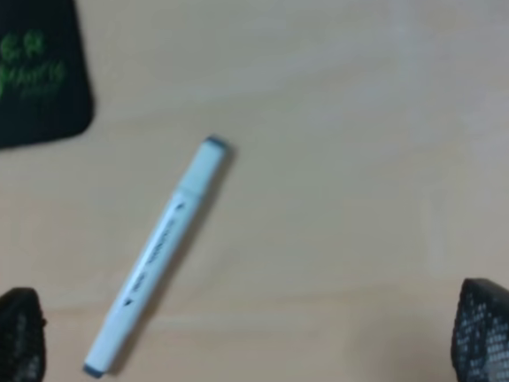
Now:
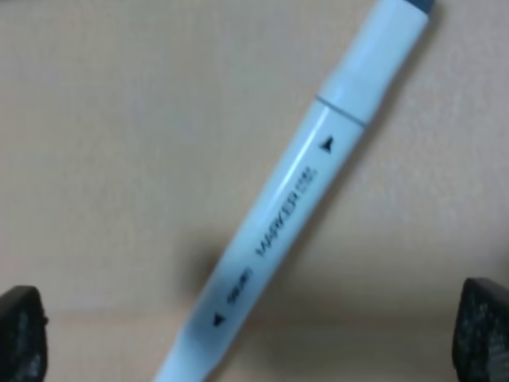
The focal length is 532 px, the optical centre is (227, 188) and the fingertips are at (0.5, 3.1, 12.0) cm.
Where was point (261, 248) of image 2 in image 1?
[152, 259]
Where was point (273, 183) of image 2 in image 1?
[155, 230]
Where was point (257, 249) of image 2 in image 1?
[149, 260]
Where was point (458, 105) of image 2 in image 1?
[251, 192]
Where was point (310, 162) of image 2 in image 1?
[173, 216]
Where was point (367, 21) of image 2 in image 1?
[196, 154]
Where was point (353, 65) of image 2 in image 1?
[191, 171]
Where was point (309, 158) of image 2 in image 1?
[173, 214]
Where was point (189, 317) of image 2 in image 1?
[114, 304]
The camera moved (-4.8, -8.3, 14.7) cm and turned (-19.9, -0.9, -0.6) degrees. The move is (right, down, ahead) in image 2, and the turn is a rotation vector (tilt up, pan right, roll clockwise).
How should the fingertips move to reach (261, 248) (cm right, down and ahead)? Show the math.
Match in image 1: (152, 259)
Lens distortion: small
Without the rotation = (152, 259) rotated by (19.9, 0.9, 0.6) degrees = (160, 71)
Disparity in y = 71 - 248 = -177 px
Pixels from centre = 71 - 188 = -117 px
Depth = (focal length * move down - pixels from centre * move ahead) / disparity = (532 * (-8.3) - (-117) * 14.7) / (-177) = (-4415.6 - (-1719.9)) / (-177) = -2695.7 / (-177) = 15.2 cm
Right of the camera = (x - centre x) * depth / focal length = (261 - 227) * 15.2 / 532 = 1.0 cm
Down from the camera = (y - centre y) * depth / focal length = (248 - 188) * 15.2 / 532 = 1.7 cm
Offset = (right, down, depth) - fingertips = (1.0, 1.7, 15.2) - (0.5, 3.1, 12.0) = (0.5, -1.4, 3.2) cm
Between the fingers? no
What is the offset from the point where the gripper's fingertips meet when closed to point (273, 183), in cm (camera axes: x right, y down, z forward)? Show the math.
Match in image 1: (155, 230)
Lens distortion: small
Without the rotation = (155, 230) rotated by (19.9, 0.9, 0.6) degrees = (162, 41)
Disparity in y = 41 - 183 = -142 px
Pixels from centre = 41 - 188 = -147 px
Depth = (focal length * move down - pixels from centre * move ahead) / disparity = (532 * (-8.3) - (-147) * 14.7) / (-142) = (-4415.6 - (-2160.9)) / (-142) = -2254.7 / (-142) = 15.9 cm
Right of the camera = (x - centre x) * depth / focal length = (273 - 227) * 15.9 / 532 = 1.4 cm
Down from the camera = (y - centre y) * depth / focal length = (183 - 188) * 15.9 / 532 = -0.1 cm
Offset = (right, down, depth) - fingertips = (1.4, -0.1, 15.9) - (0.5, 3.1, 12.0) = (0.9, -3.2, 3.9) cm
Between the fingers? no
